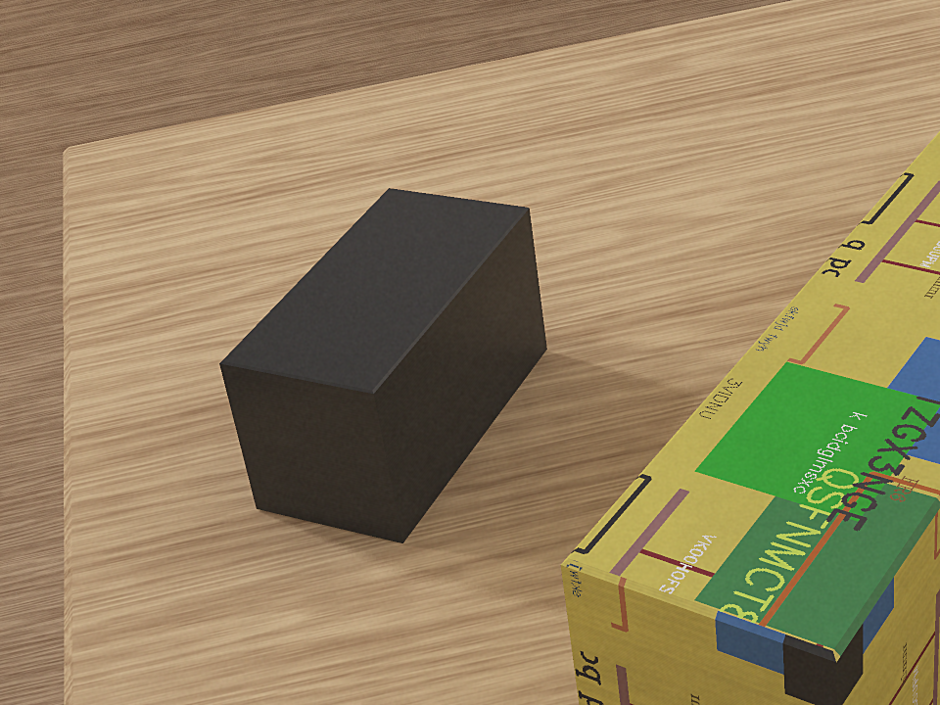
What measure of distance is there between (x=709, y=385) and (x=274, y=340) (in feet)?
0.28

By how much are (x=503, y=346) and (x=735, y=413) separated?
0.09 meters

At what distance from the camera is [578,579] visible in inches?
8.90

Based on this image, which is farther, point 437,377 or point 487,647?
point 437,377

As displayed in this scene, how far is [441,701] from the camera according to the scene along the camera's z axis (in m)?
0.28

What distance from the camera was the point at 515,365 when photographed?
337 millimetres

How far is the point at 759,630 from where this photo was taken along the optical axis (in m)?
0.21

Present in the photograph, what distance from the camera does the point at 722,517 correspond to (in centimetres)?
22.9

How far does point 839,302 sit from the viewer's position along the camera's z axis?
265mm

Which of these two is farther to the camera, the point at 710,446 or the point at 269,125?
the point at 269,125

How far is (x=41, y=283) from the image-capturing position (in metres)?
2.28

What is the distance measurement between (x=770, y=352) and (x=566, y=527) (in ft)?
0.21

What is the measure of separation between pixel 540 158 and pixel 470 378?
10.8cm

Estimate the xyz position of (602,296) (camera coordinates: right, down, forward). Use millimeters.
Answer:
(27, -12, 363)

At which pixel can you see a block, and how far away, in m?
[388, 362], 0.295 m

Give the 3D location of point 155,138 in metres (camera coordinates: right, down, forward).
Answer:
(-0.079, -0.054, 0.448)

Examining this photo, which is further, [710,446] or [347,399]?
[347,399]

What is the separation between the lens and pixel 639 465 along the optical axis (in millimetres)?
317
